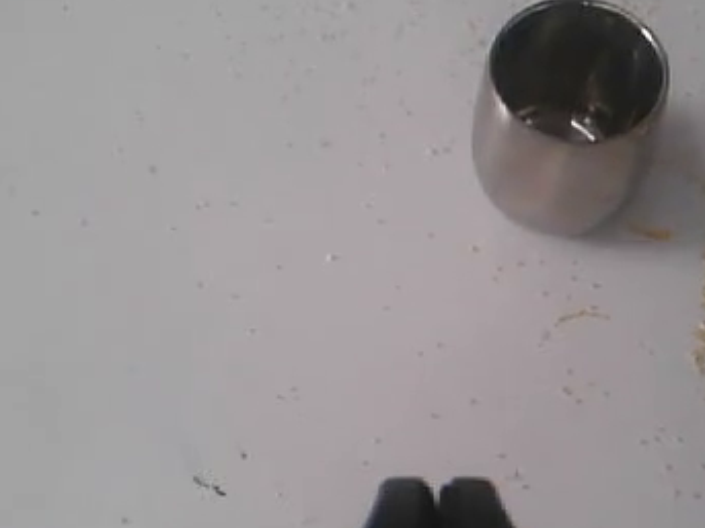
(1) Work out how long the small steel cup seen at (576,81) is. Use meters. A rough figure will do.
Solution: 0.09 m.
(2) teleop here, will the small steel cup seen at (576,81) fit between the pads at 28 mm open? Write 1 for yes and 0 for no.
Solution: 0
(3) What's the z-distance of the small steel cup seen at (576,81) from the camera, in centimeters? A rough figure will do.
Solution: 42 cm.
